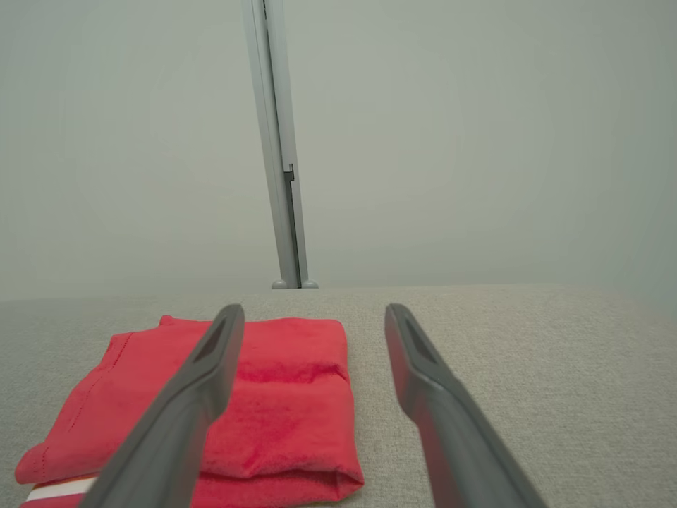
From the camera, pixel column 187, row 209 is more distant than pixel column 625, row 324 by 412 millimeters.
The real-world distance between pixel column 316, row 384 and the folded garment at column 286, row 395 is approximately 29 millimeters.
Comparing how far pixel column 202, row 373 and the folded garment at column 286, row 395 are from the camera, the farther is the folded garment at column 286, row 395.
